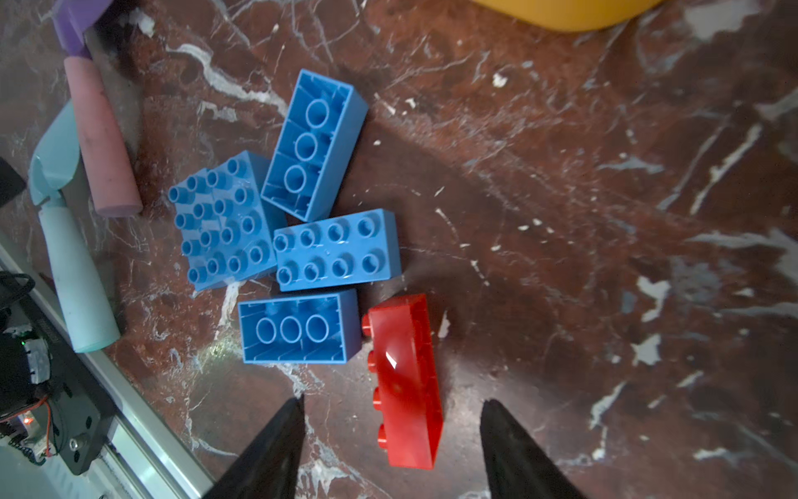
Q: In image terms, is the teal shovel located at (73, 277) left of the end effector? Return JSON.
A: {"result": true}
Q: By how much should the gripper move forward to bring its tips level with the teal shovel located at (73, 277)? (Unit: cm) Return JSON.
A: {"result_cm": 12}
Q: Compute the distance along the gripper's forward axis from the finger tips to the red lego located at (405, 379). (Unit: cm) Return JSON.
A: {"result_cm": 2}
